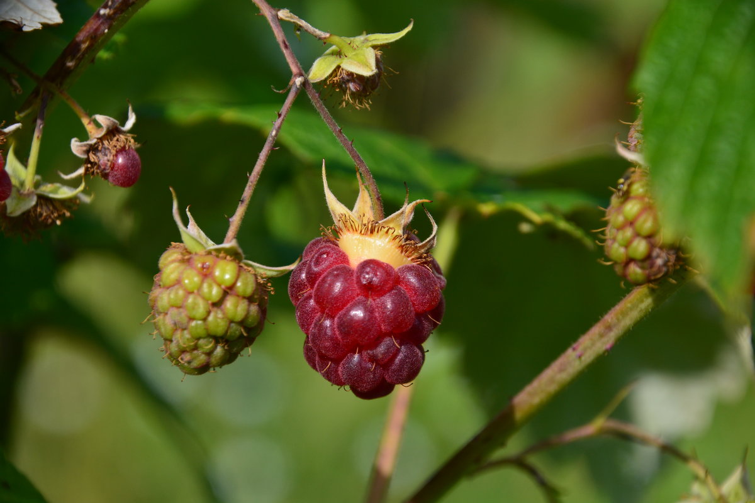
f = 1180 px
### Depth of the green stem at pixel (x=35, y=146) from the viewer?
Close to 11.8 cm.

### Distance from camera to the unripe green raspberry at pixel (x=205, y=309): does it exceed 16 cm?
No.

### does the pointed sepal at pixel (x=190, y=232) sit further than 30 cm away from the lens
No.

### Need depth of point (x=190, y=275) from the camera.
Approximately 11.9 cm.

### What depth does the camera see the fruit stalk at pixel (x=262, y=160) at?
I'd say 11.8 cm.

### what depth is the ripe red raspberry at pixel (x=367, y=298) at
Roughly 11.7 cm.

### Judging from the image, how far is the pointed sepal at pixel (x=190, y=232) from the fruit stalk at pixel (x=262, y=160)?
Around 1.1 cm.

